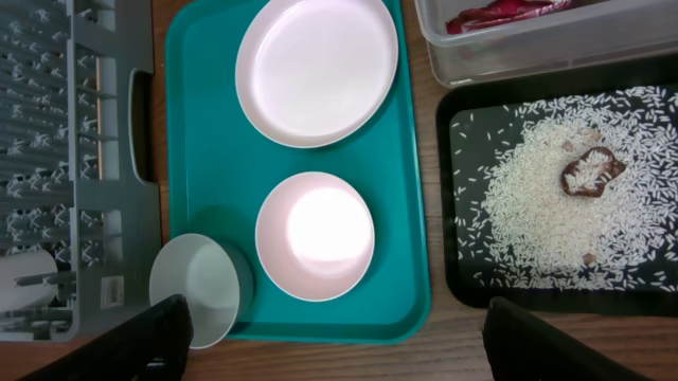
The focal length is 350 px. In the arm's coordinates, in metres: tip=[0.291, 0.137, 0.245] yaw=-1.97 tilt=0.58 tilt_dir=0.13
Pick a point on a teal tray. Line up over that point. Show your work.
Teal tray: pixel (229, 164)
Where the gripper would land: (418, 243)
Error right in the picture ≈ -0.223 m
Error up in the picture ≈ 0.085 m
Picture right, in the arm's axes = (cos(yaw), sin(yaw)) = (cos(-1.97), sin(-1.97)) = (-0.389, -0.921)
Picture up, in the arm's axes = (-sin(yaw), cos(yaw)) = (0.921, -0.389)
Move = error right * picture right + error up * picture up = -0.223 * (-0.389, -0.921) + 0.085 * (0.921, -0.389) = (0.165, 0.172) m
Target = tip + move = (0.291, 0.137) + (0.165, 0.172) = (0.456, 0.309) m
Length of the move = sqrt(0.165^2 + 0.172^2) = 0.238 m
Lined up before moving (within 0.02 m)? 0.238 >= 0.02, so no
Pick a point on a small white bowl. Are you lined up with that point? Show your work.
Small white bowl: pixel (314, 220)
Where the gripper would land: (418, 243)
Error right in the picture ≈ -0.105 m
Error up in the picture ≈ 0.020 m
Picture right, in the arm's axes = (cos(yaw), sin(yaw)) = (cos(-1.97), sin(-1.97)) = (-0.389, -0.921)
Picture up, in the arm's axes = (-sin(yaw), cos(yaw)) = (0.921, -0.389)
Move = error right * picture right + error up * picture up = -0.105 * (-0.389, -0.921) + 0.020 * (0.921, -0.389) = (0.059, 0.089) m
Target = tip + move = (0.291, 0.137) + (0.059, 0.089) = (0.350, 0.226) m
Length of the move = sqrt(0.059^2 + 0.089^2) = 0.107 m
Lined up (within 0.02 m)? 0.107 >= 0.02, so no
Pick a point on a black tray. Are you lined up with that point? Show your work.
Black tray: pixel (646, 72)
Where the gripper would land: (418, 243)
Error right in the picture ≈ 0.183 m
Error up in the picture ≈ 0.142 m
Picture right, in the arm's axes = (cos(yaw), sin(yaw)) = (cos(-1.97), sin(-1.97)) = (-0.389, -0.921)
Picture up, in the arm's axes = (-sin(yaw), cos(yaw)) = (0.921, -0.389)
Move = error right * picture right + error up * picture up = 0.183 * (-0.389, -0.921) + 0.142 * (0.921, -0.389) = (0.060, -0.224) m
Target = tip + move = (0.291, 0.137) + (0.060, -0.224) = (0.351, -0.087) m
Length of the move = sqrt(0.060^2 + (-0.224)^2) = 0.232 m
Lined up (within 0.02 m)? 0.232 >= 0.02, so no
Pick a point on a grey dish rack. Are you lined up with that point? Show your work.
Grey dish rack: pixel (78, 201)
Where the gripper would land: (418, 243)
Error right in the picture ≈ -0.339 m
Error up in the picture ≈ 0.038 m
Picture right, in the arm's axes = (cos(yaw), sin(yaw)) = (cos(-1.97), sin(-1.97)) = (-0.389, -0.921)
Picture up, in the arm's axes = (-sin(yaw), cos(yaw)) = (0.921, -0.389)
Move = error right * picture right + error up * picture up = -0.339 * (-0.389, -0.921) + 0.038 * (0.921, -0.389) = (0.167, 0.297) m
Target = tip + move = (0.291, 0.137) + (0.167, 0.297) = (0.458, 0.434) m
Length of the move = sqrt(0.167^2 + 0.297^2) = 0.341 m
Lined up (within 0.02 m)? 0.341 >= 0.02, so no
